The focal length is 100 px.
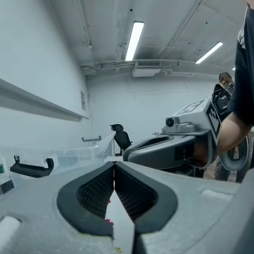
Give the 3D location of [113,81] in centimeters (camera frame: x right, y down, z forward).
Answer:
(-51.4, -175.3, 354.0)

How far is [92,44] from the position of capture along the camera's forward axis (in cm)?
200.8

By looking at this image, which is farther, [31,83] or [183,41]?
[183,41]

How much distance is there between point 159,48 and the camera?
2783mm

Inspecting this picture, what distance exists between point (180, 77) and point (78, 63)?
434.2cm

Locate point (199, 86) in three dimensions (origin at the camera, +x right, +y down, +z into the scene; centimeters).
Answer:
(365.7, -186.1, 419.0)

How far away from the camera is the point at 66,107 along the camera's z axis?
152.0 cm

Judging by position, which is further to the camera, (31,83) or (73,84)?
(73,84)

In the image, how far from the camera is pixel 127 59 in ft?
7.68

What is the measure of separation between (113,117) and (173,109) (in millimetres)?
2501

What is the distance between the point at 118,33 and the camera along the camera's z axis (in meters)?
1.75

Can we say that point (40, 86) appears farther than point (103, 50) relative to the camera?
No

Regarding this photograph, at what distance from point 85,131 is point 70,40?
2540mm

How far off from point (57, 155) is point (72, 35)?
8.367ft

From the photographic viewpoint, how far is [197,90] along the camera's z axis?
4165mm

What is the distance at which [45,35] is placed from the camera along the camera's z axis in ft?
2.35

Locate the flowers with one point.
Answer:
[109, 223]

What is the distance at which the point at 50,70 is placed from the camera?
1002mm
